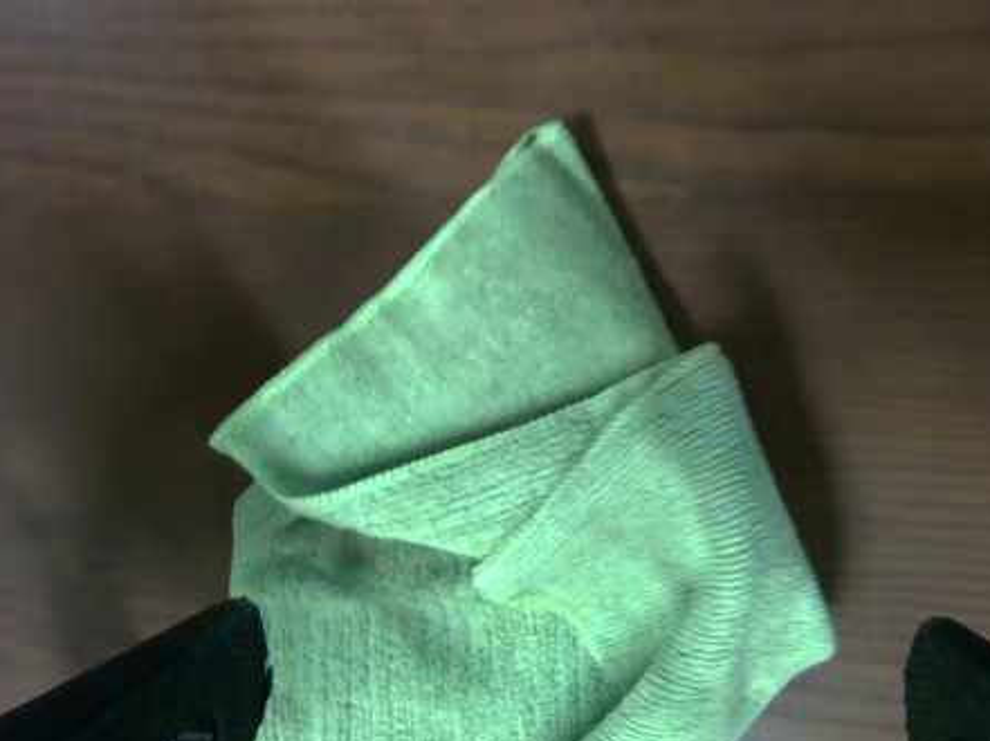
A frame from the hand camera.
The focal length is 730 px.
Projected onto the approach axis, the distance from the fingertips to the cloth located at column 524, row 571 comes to 10.1 centimeters.
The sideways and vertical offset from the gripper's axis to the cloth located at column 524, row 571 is 1.8 centimeters to the left and 6.2 centimeters down.
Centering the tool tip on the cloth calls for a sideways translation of 1.8 centimeters to the left.
